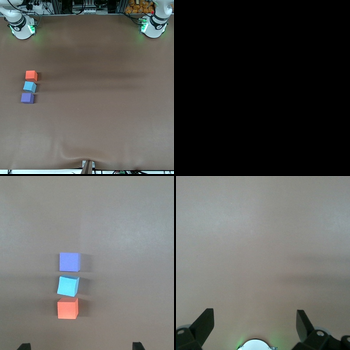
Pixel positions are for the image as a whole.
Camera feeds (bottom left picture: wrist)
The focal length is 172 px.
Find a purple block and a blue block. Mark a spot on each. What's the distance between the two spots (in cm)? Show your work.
Purple block: pixel (70, 261), depth ≈ 56.1 cm
Blue block: pixel (68, 286), depth ≈ 57.5 cm
Difference across the image ≈ 8.0 cm
Depth difference = 57.5 - 56.1 = 1.4 cm
Total distance = √(difference across the image² + depth difference²) = √(8.0² + 1.4²) = 8.1 cm
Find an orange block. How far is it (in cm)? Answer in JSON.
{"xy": [68, 308], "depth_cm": 58.9}
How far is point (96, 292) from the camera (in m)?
0.64
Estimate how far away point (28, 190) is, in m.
0.59
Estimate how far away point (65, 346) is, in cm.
68.6
